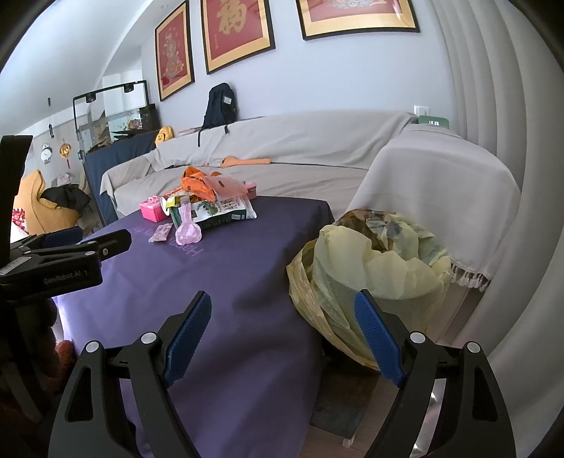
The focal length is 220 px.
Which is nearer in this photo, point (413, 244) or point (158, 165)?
point (413, 244)

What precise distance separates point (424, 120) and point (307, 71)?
76.6cm

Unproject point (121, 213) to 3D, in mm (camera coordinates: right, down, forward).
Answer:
(-1491, -219, 1612)

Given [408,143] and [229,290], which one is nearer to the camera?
[229,290]

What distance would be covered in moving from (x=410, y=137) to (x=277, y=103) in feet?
3.803

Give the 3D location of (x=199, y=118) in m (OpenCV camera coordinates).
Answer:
(-0.762, -1.089, 1.684)

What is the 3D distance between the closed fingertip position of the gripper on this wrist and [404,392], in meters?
0.092

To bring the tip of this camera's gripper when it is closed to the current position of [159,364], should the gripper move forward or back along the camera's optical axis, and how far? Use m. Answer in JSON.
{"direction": "back", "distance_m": 0.070}

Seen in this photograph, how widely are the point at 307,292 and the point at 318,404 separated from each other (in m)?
0.241

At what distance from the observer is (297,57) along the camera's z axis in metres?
1.025

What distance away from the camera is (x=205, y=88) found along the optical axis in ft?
4.892

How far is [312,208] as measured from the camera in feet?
1.542

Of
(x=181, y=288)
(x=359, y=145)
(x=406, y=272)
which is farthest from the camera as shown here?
(x=359, y=145)

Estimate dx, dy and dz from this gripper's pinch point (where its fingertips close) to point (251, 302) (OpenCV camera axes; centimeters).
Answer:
(-3.7, 3.8, 11.0)

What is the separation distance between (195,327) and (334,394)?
382 mm

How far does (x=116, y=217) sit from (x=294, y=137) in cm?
195.2

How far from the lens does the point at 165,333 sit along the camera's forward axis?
0.237 ft

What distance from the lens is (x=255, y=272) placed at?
28.0 cm

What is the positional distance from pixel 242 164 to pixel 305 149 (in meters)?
0.399

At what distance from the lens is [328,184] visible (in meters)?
0.710

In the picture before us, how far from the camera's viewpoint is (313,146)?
102.4cm

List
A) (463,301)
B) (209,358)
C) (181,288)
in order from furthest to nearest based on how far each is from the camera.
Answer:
1. (463,301)
2. (181,288)
3. (209,358)

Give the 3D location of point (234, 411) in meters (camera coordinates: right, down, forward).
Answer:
(-0.044, 0.158, 0.148)

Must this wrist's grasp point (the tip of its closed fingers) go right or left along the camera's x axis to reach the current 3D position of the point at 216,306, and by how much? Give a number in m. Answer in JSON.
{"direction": "left", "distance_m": 0.074}

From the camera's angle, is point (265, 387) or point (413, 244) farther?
point (413, 244)

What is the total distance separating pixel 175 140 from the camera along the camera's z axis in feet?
5.464

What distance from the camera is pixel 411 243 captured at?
0.305 meters
